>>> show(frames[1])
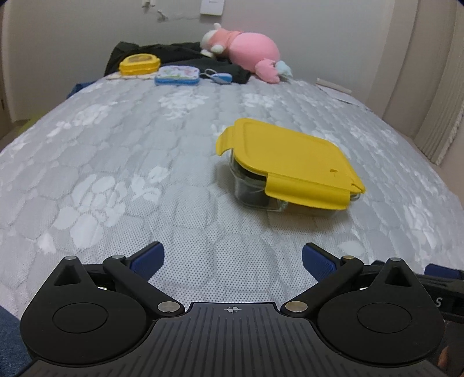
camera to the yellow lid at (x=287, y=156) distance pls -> 284mm or so.
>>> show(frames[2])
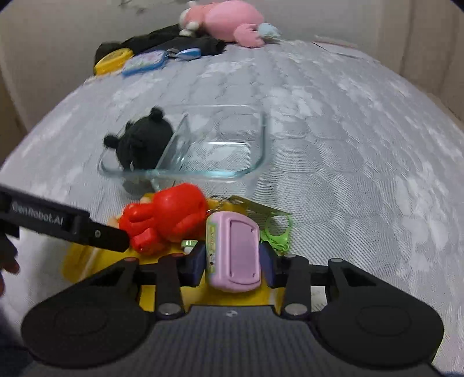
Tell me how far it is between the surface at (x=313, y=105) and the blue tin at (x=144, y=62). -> Roughly 560mm in a straight line.
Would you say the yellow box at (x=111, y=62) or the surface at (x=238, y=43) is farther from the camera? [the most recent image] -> The surface at (x=238, y=43), it's more distant.
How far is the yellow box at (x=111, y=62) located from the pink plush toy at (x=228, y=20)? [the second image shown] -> approx 511mm
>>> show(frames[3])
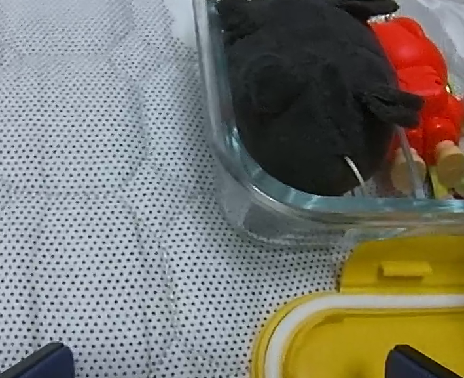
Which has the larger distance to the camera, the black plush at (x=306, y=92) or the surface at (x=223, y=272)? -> The surface at (x=223, y=272) is the more distant one.
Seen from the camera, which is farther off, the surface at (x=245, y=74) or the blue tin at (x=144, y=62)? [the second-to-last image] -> I'd go with the blue tin at (x=144, y=62).
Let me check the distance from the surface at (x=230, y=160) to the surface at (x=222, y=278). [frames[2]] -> Roughly 188mm in a straight line.
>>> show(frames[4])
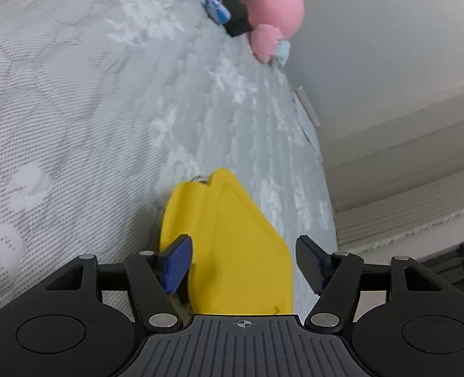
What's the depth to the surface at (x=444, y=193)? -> It's 1541mm away.
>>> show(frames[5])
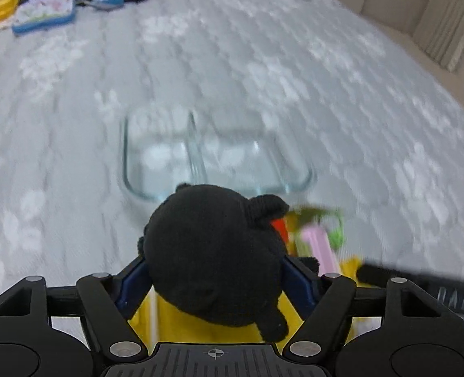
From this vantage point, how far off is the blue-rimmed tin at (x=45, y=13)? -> Approximately 504mm.
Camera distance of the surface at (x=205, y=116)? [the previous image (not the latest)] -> About 406mm from the camera.
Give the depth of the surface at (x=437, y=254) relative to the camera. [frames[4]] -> Depth: 1490mm.
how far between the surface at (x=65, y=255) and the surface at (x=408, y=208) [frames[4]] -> It comes to 2024mm.
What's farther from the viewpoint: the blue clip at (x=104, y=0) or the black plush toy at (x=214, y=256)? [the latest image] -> The blue clip, I'd say.
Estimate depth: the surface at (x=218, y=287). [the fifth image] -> I'd say 122mm.
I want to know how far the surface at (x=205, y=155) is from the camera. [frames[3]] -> It's about 216mm away.
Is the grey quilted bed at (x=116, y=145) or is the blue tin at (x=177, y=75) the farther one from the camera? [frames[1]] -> The blue tin, it's more distant.
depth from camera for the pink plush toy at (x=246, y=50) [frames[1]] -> Roughly 863mm from the viewpoint.
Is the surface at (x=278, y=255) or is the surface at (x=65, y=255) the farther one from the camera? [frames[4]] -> The surface at (x=278, y=255) is deeper.
